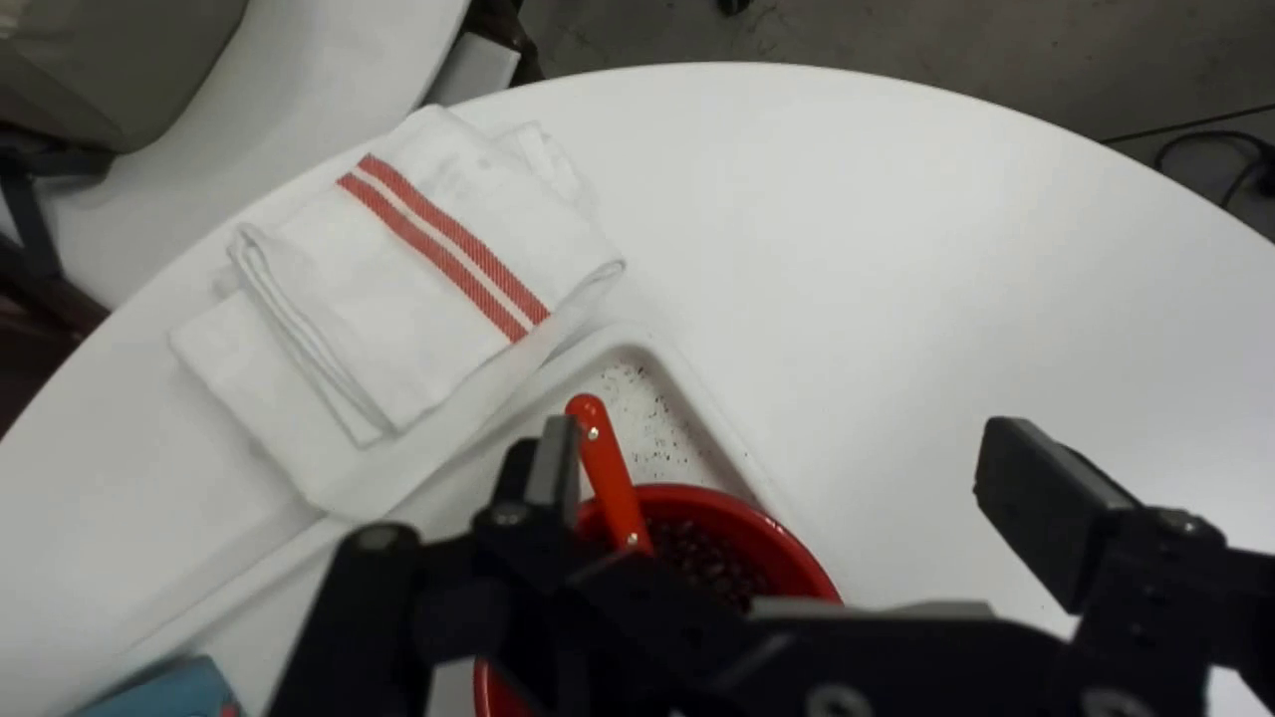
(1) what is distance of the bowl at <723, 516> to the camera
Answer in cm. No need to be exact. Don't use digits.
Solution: thirty-three centimetres
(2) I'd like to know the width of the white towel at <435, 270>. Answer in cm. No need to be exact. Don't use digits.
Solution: twenty-one centimetres
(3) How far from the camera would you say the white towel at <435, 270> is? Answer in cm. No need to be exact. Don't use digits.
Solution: thirty-six centimetres
